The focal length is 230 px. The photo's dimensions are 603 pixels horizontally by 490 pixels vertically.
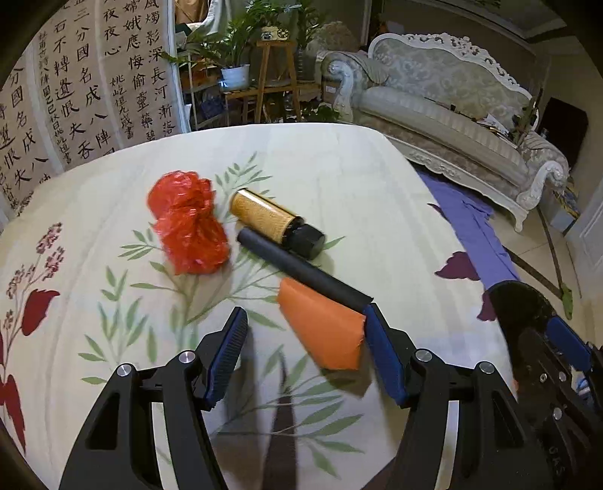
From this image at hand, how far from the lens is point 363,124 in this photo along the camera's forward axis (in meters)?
1.390

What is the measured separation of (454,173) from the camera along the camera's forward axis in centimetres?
123.9

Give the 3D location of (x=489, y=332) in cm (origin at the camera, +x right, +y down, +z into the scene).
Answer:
(12.8, 5.5, 11.5)

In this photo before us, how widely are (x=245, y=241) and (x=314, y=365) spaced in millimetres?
90

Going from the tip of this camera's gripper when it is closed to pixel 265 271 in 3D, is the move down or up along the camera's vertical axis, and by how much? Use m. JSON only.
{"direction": "up", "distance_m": 0.023}

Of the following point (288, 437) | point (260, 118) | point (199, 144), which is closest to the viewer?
point (288, 437)

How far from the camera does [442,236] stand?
0.551ft

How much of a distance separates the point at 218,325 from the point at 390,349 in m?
0.090

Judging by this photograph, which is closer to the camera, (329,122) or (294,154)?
(294,154)

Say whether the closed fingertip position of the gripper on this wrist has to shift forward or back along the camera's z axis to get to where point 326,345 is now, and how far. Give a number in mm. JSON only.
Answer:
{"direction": "back", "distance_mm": 24}

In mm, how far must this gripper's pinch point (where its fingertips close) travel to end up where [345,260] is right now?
45

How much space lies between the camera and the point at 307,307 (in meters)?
0.117

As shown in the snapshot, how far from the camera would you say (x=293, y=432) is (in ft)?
0.284

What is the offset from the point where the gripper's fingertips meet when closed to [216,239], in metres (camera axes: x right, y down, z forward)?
(-0.055, -0.044, 0.007)

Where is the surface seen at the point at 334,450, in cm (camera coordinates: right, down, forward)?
(1.4, 9.5, 8.1)

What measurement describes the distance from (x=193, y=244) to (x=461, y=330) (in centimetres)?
17.2

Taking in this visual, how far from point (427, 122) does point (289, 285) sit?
1.496 metres

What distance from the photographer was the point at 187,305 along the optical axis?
0.125 meters

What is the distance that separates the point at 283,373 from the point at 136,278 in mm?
120

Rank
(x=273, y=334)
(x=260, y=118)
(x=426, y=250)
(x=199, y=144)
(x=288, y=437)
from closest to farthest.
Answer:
(x=288, y=437) < (x=273, y=334) < (x=426, y=250) < (x=199, y=144) < (x=260, y=118)

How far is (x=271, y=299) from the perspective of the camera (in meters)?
0.132

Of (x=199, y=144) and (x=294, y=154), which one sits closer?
(x=294, y=154)

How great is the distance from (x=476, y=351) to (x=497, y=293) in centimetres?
18.5

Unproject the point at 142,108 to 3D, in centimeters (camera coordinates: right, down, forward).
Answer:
(-69.4, -61.6, 65.5)

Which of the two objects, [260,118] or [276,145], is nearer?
[276,145]

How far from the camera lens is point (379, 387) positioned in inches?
4.00

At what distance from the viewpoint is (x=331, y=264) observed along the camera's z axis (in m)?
0.148
